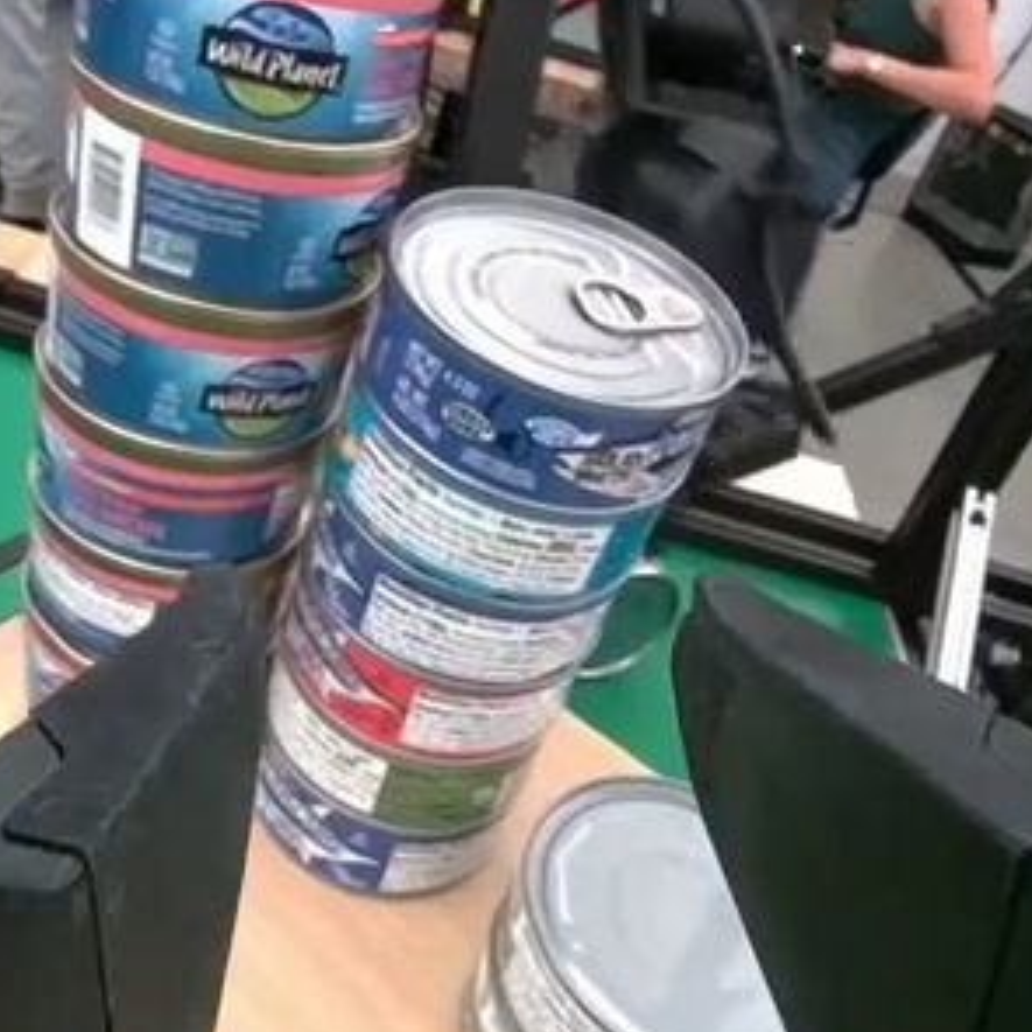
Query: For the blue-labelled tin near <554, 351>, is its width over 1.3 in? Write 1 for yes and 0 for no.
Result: 1
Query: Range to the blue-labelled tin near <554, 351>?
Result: 24 cm
